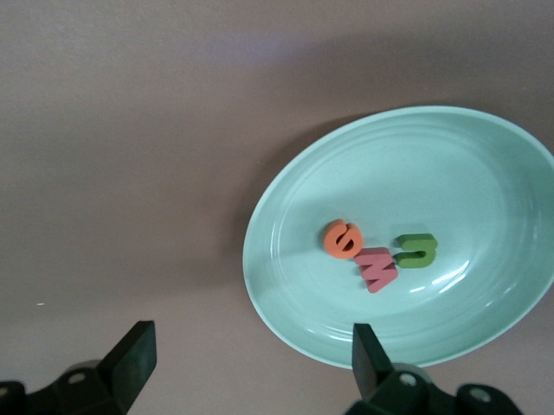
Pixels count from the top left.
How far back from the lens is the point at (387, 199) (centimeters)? approximately 21.0 centimeters
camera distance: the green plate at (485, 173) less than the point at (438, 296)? yep
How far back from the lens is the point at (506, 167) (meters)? approximately 0.192 meters
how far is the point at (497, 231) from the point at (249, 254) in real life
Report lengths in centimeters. approximately 16.2 centimeters
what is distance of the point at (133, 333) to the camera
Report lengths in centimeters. approximately 13.5 centimeters
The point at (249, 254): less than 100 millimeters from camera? nope
